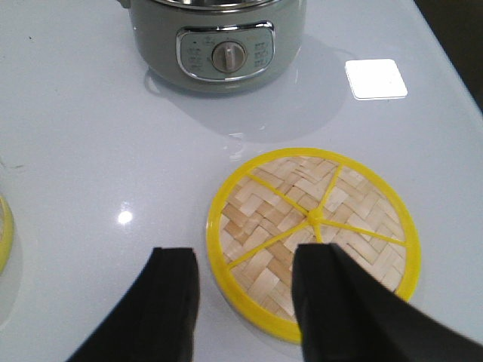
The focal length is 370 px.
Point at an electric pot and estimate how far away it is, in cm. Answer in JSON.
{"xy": [207, 45], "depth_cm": 43.9}
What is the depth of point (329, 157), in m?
0.45
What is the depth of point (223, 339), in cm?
35.0
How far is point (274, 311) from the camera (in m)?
0.34
